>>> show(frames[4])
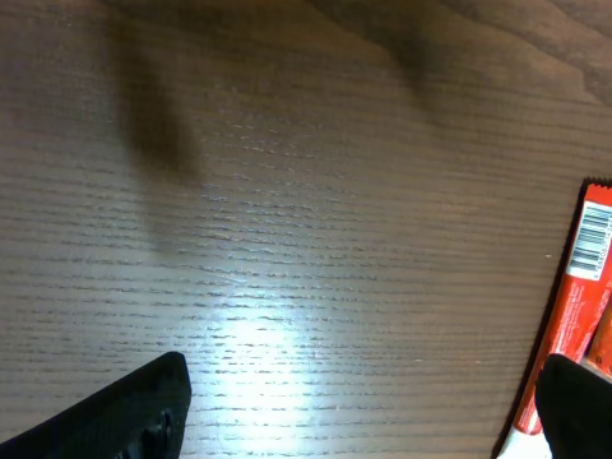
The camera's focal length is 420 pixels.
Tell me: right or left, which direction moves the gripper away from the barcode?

left

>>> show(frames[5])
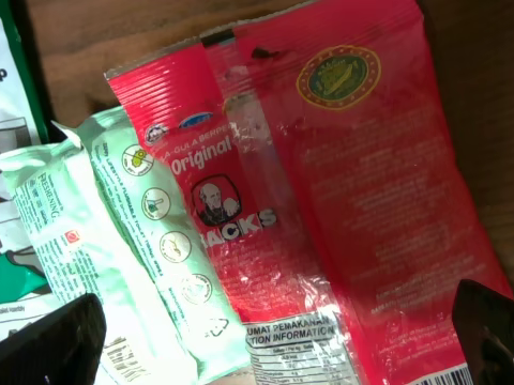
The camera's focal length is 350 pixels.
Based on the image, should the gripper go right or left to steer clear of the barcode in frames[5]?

right

